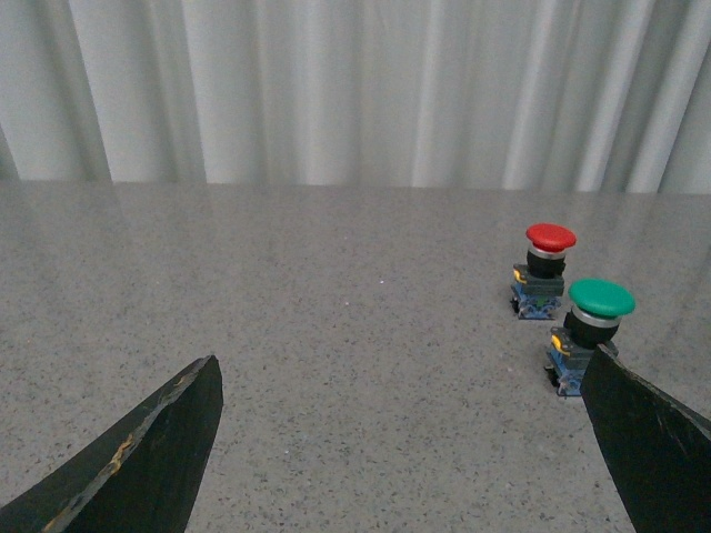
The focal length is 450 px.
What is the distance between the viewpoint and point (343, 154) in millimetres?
661

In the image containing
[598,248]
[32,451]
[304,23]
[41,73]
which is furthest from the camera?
[41,73]

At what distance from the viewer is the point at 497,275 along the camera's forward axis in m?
0.437

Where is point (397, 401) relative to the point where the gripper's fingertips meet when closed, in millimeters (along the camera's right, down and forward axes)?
(19, 63, 190)

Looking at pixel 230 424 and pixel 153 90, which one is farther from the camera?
pixel 153 90

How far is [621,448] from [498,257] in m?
0.402

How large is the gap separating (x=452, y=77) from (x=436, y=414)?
48.9 cm

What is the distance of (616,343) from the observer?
35.0cm

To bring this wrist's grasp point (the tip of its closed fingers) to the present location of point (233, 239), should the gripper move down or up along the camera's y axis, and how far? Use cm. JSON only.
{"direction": "up", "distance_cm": 6.0}

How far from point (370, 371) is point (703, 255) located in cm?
42.1

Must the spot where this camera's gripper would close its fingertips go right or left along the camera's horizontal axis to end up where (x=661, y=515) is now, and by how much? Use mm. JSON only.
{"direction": "right", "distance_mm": 46}

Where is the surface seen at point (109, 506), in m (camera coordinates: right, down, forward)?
(-0.035, 0.033, 0.062)

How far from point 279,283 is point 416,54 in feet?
1.248

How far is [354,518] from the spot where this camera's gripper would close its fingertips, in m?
0.159

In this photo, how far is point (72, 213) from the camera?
55.8 cm

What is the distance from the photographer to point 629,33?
569mm

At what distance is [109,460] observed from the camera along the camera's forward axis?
6.6 cm

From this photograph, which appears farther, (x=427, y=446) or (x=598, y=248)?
(x=598, y=248)

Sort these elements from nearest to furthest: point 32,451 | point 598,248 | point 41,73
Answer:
1. point 32,451
2. point 598,248
3. point 41,73

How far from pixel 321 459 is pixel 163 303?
0.216 m

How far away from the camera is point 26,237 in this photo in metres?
0.500

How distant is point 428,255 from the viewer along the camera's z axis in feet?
1.551

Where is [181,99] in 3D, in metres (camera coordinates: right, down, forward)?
(-0.251, -0.251, 0.636)

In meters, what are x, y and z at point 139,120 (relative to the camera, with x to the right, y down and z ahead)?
(-0.314, -0.222, 0.641)

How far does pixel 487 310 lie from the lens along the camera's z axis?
0.385m

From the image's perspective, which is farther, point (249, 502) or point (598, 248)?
point (598, 248)

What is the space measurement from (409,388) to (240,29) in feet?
1.742
